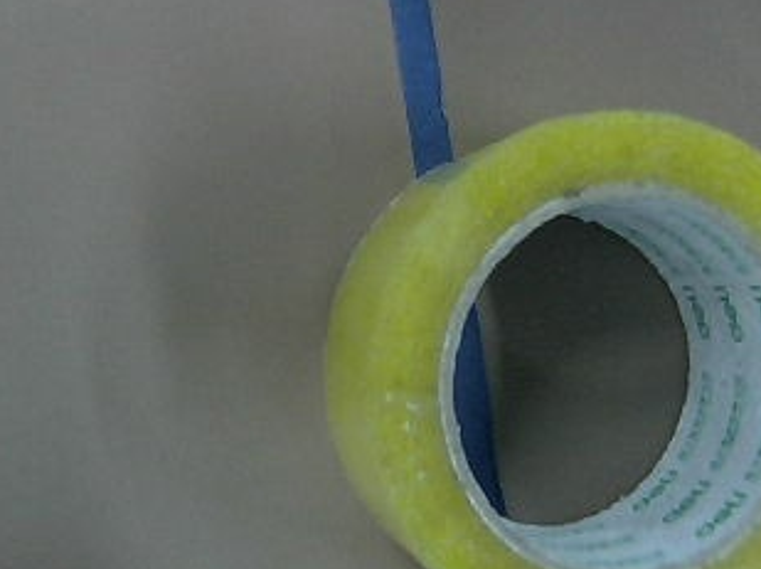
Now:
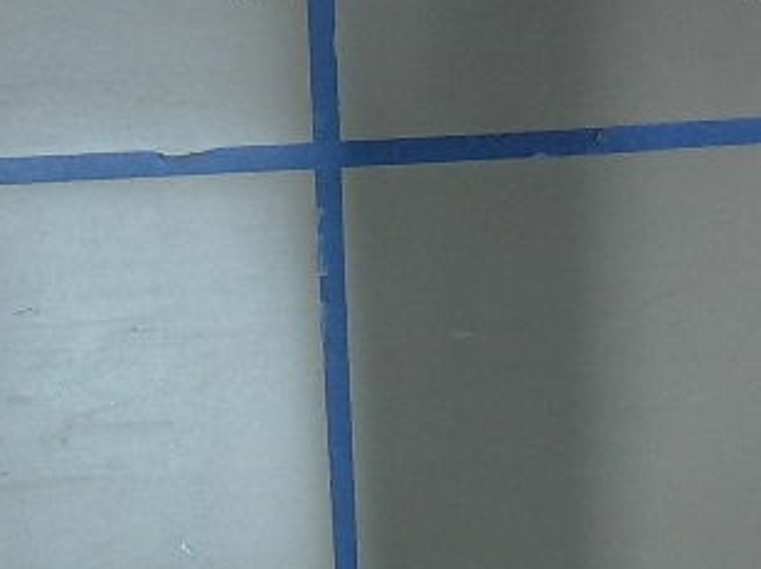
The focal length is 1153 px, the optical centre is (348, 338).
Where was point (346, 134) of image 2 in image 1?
out of view
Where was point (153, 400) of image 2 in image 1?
out of view
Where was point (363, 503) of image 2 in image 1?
out of view
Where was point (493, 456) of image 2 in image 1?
out of view
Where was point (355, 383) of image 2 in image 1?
out of view
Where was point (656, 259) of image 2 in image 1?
out of view
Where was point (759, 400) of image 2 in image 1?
out of view
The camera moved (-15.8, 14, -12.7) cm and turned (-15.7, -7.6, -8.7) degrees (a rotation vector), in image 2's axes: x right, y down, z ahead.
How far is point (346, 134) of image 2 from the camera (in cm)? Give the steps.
In image 1: out of view, so can't triangulate
Depth by eye ≈ 42.6 cm
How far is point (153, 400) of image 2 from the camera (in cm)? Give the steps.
In image 1: out of view, so can't triangulate
Depth by eye ≈ 46.0 cm
